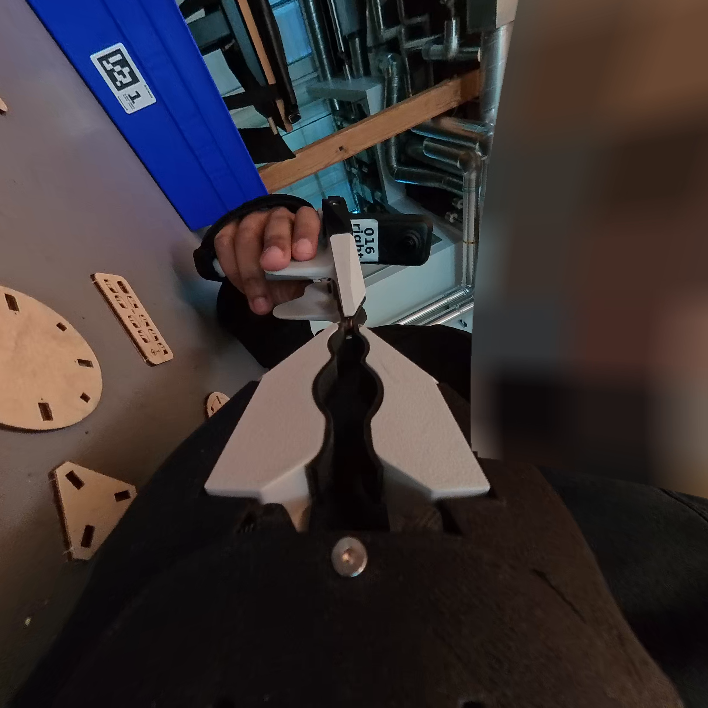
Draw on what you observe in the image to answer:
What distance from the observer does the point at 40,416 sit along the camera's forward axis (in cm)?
9.4

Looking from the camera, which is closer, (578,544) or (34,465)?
(578,544)

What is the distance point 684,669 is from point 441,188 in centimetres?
385.7

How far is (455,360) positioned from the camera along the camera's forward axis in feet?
1.139

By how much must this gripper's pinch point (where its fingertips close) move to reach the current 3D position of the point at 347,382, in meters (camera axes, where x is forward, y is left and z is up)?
(0.184, 0.007, -0.046)

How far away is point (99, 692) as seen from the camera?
0.122 ft

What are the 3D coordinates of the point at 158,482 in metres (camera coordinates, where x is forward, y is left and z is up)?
(0.066, 0.043, -0.028)

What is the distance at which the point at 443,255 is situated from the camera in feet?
10.900

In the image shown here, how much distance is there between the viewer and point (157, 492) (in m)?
0.064

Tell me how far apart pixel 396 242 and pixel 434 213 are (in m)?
4.000

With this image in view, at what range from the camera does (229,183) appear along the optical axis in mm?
333

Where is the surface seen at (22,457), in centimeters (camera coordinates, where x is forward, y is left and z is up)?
(8.6, 9.6, -3.0)

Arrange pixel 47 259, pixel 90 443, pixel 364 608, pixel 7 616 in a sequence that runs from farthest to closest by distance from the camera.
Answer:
pixel 47 259 > pixel 90 443 > pixel 7 616 > pixel 364 608

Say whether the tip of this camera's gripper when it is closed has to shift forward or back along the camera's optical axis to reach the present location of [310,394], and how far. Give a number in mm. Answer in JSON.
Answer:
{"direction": "back", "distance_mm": 63}

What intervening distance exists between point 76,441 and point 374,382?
0.105 metres

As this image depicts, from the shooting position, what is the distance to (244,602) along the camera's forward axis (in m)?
0.045

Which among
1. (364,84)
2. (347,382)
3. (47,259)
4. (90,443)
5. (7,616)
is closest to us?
(7,616)

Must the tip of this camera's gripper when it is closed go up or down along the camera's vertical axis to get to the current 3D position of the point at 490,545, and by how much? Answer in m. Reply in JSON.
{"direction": "down", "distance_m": 0.050}

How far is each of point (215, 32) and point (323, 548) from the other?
5.773 feet

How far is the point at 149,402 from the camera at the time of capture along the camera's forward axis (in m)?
0.147

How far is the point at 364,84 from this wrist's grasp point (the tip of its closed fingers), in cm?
487.5

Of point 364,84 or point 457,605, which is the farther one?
point 364,84

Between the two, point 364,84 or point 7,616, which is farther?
point 364,84

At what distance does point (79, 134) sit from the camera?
0.688 feet

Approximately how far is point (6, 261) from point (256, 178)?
282mm

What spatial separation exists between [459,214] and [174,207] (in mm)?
3624

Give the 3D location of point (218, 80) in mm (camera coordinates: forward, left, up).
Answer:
(4407, 2011, 4062)
